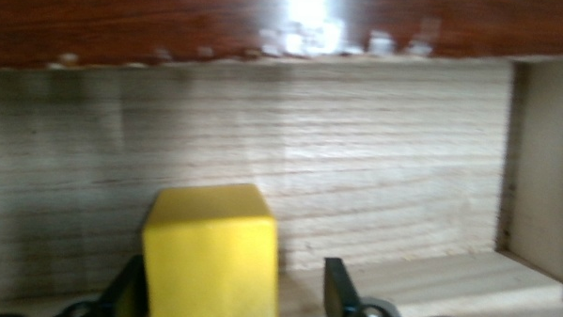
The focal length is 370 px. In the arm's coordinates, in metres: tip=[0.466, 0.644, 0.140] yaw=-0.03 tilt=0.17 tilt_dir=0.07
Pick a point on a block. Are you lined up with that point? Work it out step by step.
Block: at (211, 261)
Spot straight below the gripper: (240, 272)
Error right in the image ≈ -0.014 m
Error up in the image ≈ 0.017 m
Image right, in the arm's axes = (cos(yaw), sin(yaw)) = (cos(-0.03), sin(-0.03)) = (1.000, -0.030)
Image up, in the arm's axes = (-sin(yaw), cos(yaw)) = (0.030, 1.000)
Move = error right × image right + error up × image up = -0.014 × (1.000, -0.030) + 0.017 × (0.030, 1.000) = (-0.013, 0.017) m
New position = tip + move = (0.466, 0.644) + (-0.013, 0.017) = (0.453, 0.661) m
Distance to move = √((-0.013)² + 0.017²) = 0.021 m
Lined up (within 0.02 m)? 0.021 ≥ 0.02, so no
